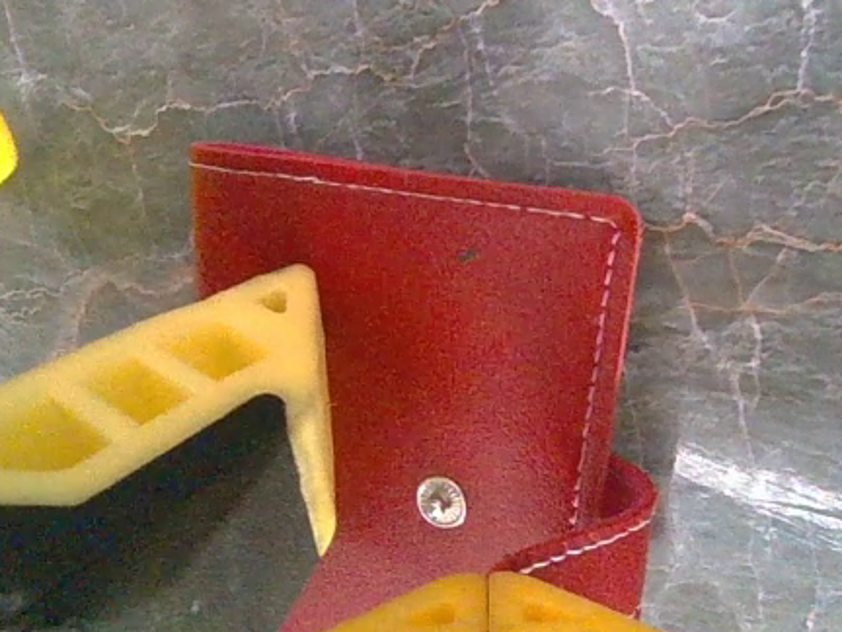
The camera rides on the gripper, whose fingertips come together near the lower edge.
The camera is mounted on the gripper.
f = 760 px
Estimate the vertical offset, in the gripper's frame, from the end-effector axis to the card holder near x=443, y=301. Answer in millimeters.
24 up
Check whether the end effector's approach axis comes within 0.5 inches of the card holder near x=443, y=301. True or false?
false
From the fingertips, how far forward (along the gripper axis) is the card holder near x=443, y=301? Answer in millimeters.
39
